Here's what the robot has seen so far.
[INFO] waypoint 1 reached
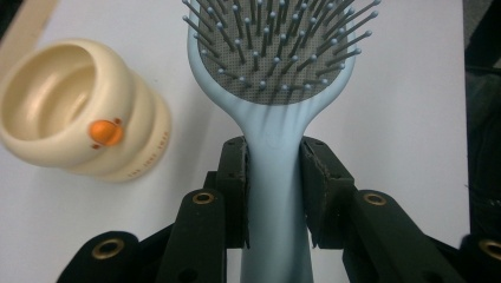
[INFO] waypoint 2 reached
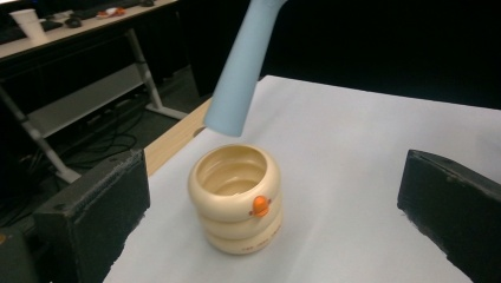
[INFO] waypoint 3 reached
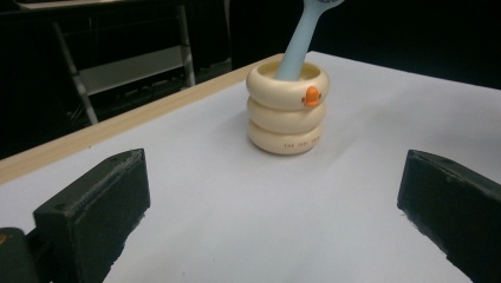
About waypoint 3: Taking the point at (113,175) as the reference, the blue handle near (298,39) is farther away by 249 millimeters.
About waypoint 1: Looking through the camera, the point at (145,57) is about 304 millimeters away.
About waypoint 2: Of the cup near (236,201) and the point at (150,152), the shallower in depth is the cup near (236,201).
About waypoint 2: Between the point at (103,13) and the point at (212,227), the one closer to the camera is the point at (212,227).
